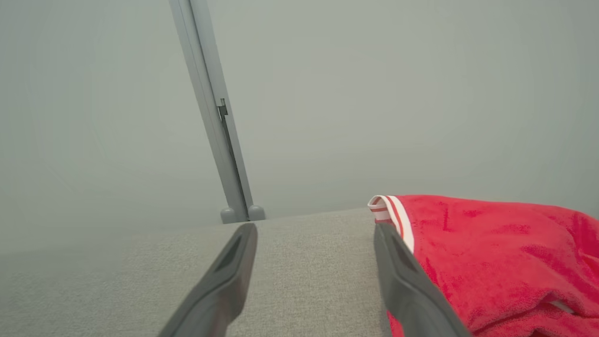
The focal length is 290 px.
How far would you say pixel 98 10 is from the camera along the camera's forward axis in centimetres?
61.7

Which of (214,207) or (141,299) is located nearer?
(141,299)

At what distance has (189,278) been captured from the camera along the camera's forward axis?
11.77 inches

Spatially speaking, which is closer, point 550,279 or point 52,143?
point 550,279

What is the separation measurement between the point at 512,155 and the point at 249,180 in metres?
0.64

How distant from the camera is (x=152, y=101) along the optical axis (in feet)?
2.21

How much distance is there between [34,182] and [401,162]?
3.012 ft

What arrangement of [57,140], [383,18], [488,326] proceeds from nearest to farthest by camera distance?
[488,326]
[383,18]
[57,140]

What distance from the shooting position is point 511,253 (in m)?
0.19

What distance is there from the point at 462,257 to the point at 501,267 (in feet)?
0.09

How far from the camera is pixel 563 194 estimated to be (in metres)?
0.71

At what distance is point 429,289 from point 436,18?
66.2 cm

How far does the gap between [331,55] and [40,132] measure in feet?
2.27

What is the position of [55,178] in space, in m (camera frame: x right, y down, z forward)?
(-0.612, 0.026, 0.732)

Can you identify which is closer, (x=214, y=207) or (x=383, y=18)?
(x=383, y=18)

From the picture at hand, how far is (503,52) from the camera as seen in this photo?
2.004 feet

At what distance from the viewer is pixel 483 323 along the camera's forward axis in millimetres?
155

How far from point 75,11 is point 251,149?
440mm

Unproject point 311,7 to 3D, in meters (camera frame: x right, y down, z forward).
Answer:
(0.021, -0.311, 0.603)

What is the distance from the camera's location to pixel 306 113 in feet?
2.19

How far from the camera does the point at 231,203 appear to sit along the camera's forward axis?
75.4 centimetres

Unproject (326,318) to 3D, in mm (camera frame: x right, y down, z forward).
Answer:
(22, 125, 229)

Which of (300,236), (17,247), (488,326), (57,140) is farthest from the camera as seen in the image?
(17,247)
